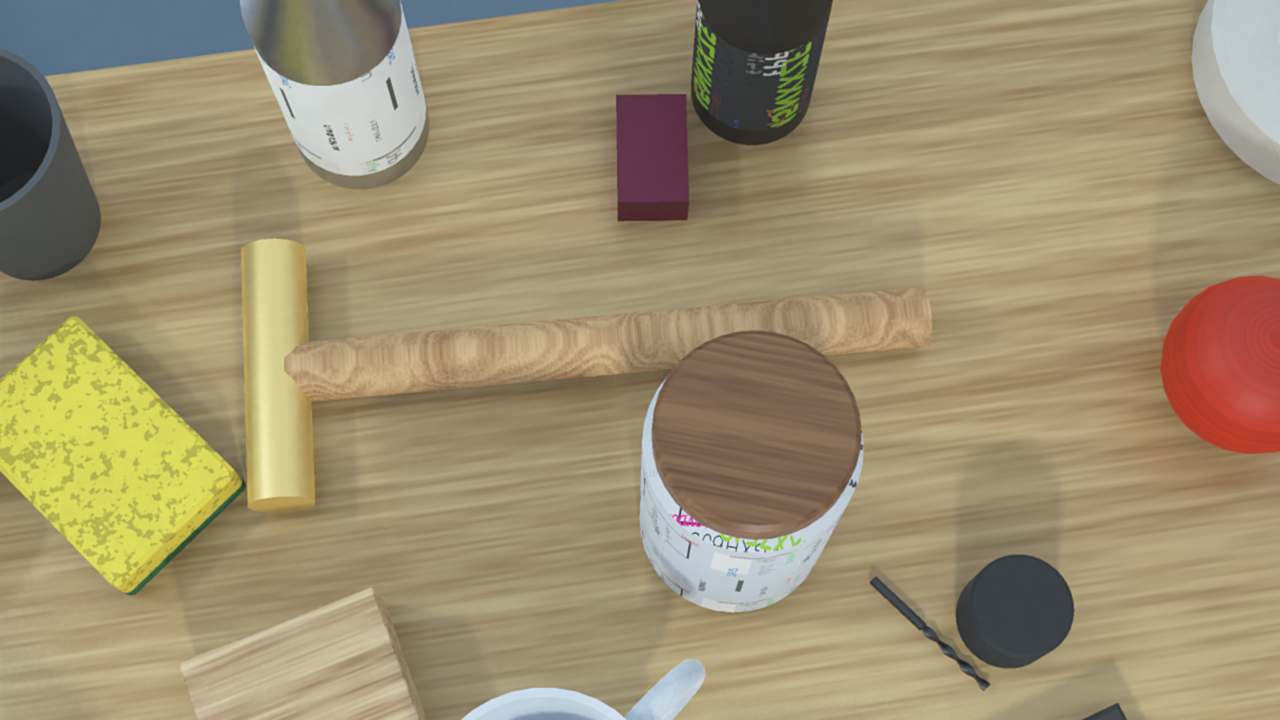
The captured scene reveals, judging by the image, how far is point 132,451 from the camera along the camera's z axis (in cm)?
67.6

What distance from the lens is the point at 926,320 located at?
0.696 m

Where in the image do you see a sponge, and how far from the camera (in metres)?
[107,457], 0.676 metres

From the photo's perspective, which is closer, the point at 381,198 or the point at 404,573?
the point at 404,573

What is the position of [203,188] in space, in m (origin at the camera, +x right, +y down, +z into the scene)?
(-0.190, -0.075, 0.738)

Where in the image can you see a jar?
(746,468)

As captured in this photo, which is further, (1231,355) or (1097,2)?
(1097,2)

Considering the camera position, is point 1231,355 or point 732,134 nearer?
point 1231,355

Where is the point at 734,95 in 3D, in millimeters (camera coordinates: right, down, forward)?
(39, -110, 705)

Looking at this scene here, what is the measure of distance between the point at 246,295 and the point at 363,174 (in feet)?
0.239

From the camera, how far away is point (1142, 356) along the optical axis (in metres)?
0.717

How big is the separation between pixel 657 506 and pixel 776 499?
4.9 cm

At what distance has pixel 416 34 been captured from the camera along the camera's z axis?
0.762m

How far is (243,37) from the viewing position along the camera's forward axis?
4.736 feet

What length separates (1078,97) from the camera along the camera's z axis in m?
0.755

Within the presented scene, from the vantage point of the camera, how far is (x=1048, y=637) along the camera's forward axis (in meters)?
0.649

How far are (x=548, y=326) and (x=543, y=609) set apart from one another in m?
0.115

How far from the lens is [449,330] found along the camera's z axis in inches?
27.46

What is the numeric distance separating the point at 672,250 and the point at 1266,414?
9.84 inches
